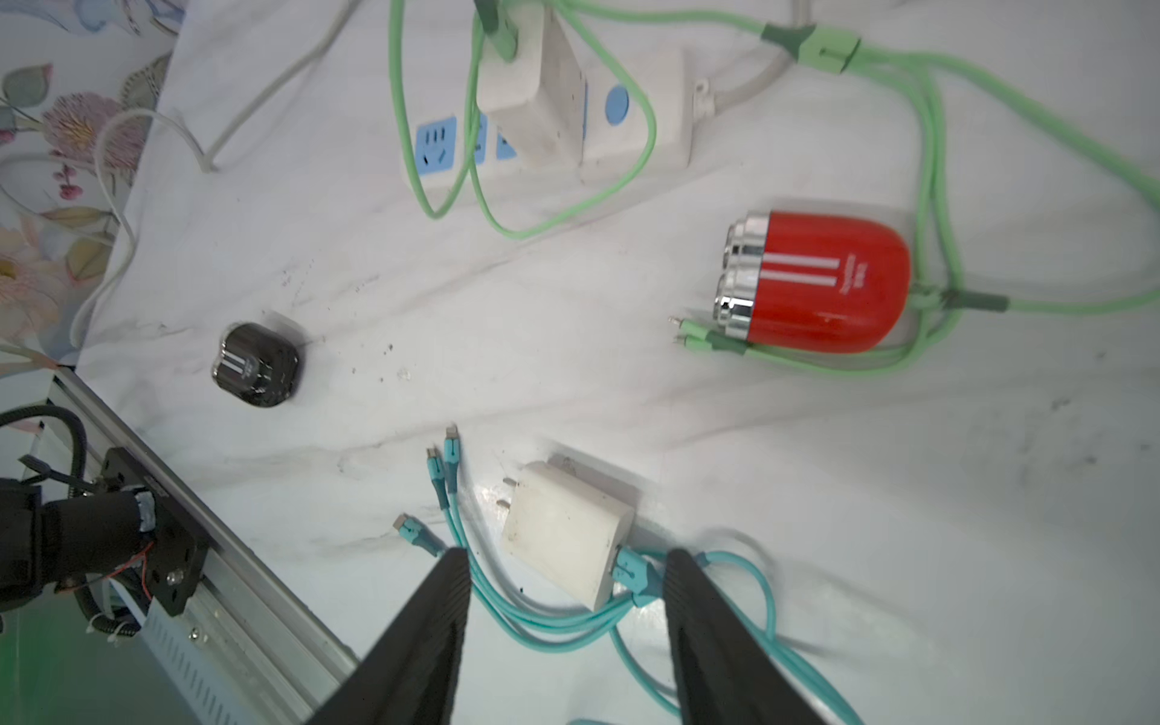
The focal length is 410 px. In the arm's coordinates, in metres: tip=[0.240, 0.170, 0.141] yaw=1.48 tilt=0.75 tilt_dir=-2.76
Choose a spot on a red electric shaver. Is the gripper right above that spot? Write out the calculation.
Red electric shaver: pixel (817, 283)
Spot straight below the gripper: (666, 497)
Offset right in the picture ~ 0.073 m
Offset up in the picture ~ 0.089 m
Picture right, in the arm's axes = (cos(yaw), sin(yaw)) = (cos(1.48), sin(1.48)) = (0.091, 0.996)
Picture up, in the arm's axes = (-sin(yaw), cos(yaw)) = (-0.996, 0.091)
Move = offset right * picture right + offset up * picture up = 0.073 * (0.091, 0.996) + 0.089 * (-0.996, 0.091) = (-0.082, 0.081) m
Goal = tip + move = (0.240, 0.170) + (-0.082, 0.081) = (0.158, 0.251) m
Length of the move = sqrt((-0.082)**2 + 0.081**2) = 0.115 m
Lined up (within 0.02 m)? 0.115 >= 0.02, so no
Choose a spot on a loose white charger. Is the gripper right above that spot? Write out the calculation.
Loose white charger: pixel (564, 532)
Spot straight below the gripper: (666, 497)
Offset right in the picture ~ -0.047 m
Offset up in the picture ~ -0.015 m
Picture right, in the arm's axes = (cos(yaw), sin(yaw)) = (cos(1.48), sin(1.48)) = (0.091, 0.996)
Picture up, in the arm's axes = (-sin(yaw), cos(yaw)) = (-0.996, 0.091)
Move = offset right * picture right + offset up * picture up = -0.047 * (0.091, 0.996) + (-0.015) * (-0.996, 0.091) = (0.011, -0.048) m
Goal = tip + move = (0.240, 0.170) + (0.011, -0.048) = (0.251, 0.122) m
Length of the move = sqrt(0.011**2 + (-0.048)**2) = 0.049 m
Lined up (within 0.02 m)? 0.049 >= 0.02, so no
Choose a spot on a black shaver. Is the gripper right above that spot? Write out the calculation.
Black shaver: pixel (257, 373)
Spot straight below the gripper: (666, 497)
Offset right in the picture ~ -0.313 m
Offset up in the picture ~ 0.072 m
Picture right, in the arm's axes = (cos(yaw), sin(yaw)) = (cos(1.48), sin(1.48)) = (0.091, 0.996)
Picture up, in the arm's axes = (-sin(yaw), cos(yaw)) = (-0.996, 0.091)
Move = offset right * picture right + offset up * picture up = -0.313 * (0.091, 0.996) + 0.072 * (-0.996, 0.091) = (-0.100, -0.305) m
Goal = tip + move = (0.240, 0.170) + (-0.100, -0.305) = (0.140, -0.135) m
Length of the move = sqrt((-0.100)**2 + (-0.305)**2) = 0.321 m
Lined up (within 0.02 m)? 0.321 >= 0.02, so no
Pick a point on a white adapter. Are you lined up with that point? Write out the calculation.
White adapter: pixel (533, 83)
Spot straight below the gripper: (666, 497)
Offset right in the picture ~ -0.032 m
Offset up in the picture ~ 0.167 m
Picture right, in the arm's axes = (cos(yaw), sin(yaw)) = (cos(1.48), sin(1.48)) = (0.091, 0.996)
Picture up, in the arm's axes = (-sin(yaw), cos(yaw)) = (-0.996, 0.091)
Move = offset right * picture right + offset up * picture up = -0.032 * (0.091, 0.996) + 0.167 * (-0.996, 0.091) = (-0.169, -0.017) m
Goal = tip + move = (0.240, 0.170) + (-0.169, -0.017) = (0.071, 0.153) m
Length of the move = sqrt((-0.169)**2 + (-0.017)**2) = 0.170 m
Lined up (within 0.02 m)? 0.170 >= 0.02, so no
